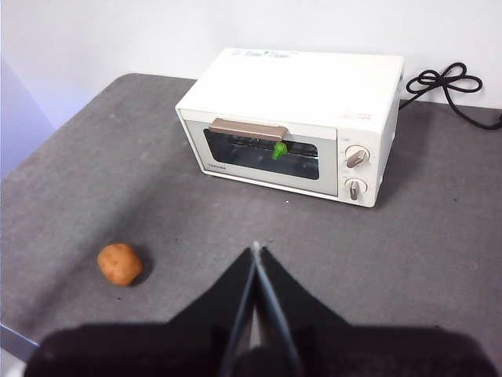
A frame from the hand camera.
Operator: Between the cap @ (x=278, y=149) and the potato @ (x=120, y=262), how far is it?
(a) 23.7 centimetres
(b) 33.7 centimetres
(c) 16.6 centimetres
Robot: (b) 33.7 centimetres
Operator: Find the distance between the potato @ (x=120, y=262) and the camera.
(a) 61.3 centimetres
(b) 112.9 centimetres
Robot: (a) 61.3 centimetres
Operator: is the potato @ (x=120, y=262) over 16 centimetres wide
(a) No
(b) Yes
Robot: (a) No
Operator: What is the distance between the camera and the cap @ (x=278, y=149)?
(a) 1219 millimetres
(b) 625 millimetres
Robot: (b) 625 millimetres
